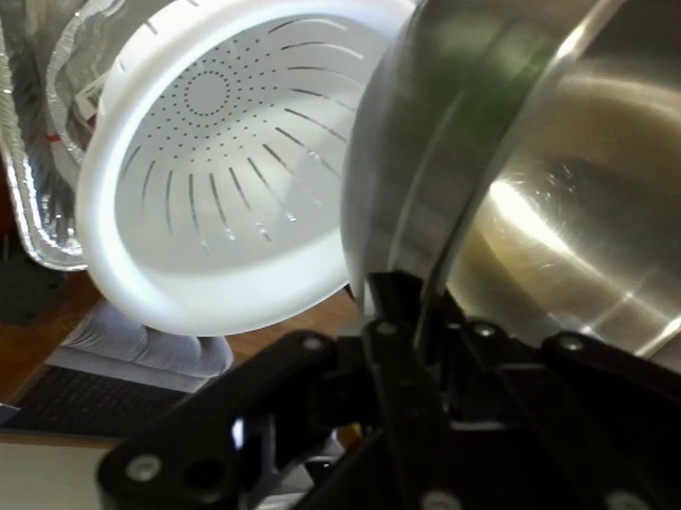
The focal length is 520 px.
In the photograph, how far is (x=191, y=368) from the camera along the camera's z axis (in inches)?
50.50

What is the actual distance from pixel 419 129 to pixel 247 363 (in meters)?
0.080

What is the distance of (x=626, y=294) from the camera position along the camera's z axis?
27.1 cm

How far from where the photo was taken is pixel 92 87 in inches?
14.57

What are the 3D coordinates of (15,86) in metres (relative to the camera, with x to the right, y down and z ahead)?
(-0.199, -0.103, 0.307)

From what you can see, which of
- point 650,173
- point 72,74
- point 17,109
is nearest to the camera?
point 650,173

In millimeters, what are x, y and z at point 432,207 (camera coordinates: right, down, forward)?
(25, -13, 145)

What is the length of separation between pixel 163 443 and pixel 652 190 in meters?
0.254

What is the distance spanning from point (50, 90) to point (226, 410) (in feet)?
1.085

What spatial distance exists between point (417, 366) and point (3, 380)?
55.7 cm

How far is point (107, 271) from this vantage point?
0.282 meters

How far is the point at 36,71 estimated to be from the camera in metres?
0.338

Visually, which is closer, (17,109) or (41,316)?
(17,109)

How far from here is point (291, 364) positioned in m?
0.111

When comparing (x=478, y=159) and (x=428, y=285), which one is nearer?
(x=478, y=159)

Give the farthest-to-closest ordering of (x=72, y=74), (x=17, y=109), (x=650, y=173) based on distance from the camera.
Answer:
1. (x=72, y=74)
2. (x=17, y=109)
3. (x=650, y=173)

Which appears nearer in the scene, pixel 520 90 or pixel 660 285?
pixel 520 90

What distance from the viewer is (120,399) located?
1321mm

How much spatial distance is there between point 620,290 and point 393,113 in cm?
18.0

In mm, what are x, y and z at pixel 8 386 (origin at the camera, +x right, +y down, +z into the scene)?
(-348, 138, 523)

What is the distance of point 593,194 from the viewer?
26.4 cm

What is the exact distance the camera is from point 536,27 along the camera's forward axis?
0.124 meters

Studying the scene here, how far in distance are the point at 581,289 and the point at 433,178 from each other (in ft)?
0.539
